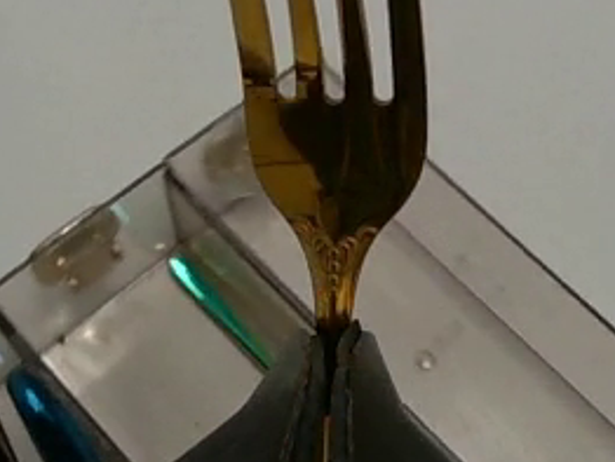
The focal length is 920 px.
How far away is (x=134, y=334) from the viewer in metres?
0.385

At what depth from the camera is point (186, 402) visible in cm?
37.3

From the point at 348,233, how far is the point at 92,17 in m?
0.356

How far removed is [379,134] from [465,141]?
0.306 meters

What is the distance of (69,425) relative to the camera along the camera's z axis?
1.191ft

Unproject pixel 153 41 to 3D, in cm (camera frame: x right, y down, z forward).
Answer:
(-7.4, -9.2, 45.2)

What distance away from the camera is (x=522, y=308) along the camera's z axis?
14.52 inches

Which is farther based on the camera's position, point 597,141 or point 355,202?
point 597,141

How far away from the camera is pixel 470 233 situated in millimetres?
363

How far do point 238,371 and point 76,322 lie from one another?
2.73 inches

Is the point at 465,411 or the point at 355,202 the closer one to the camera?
the point at 355,202

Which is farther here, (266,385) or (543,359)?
(543,359)

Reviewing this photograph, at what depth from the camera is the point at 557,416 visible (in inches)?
14.62

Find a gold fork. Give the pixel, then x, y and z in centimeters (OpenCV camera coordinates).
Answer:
(315, 118), at (0.1, -1.6, 13.2)

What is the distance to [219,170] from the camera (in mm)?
377

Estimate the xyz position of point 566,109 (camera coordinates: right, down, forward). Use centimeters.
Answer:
(12.6, -5.9, 44.0)

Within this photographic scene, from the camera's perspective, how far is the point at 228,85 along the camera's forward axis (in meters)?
0.441

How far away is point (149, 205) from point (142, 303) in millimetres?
51
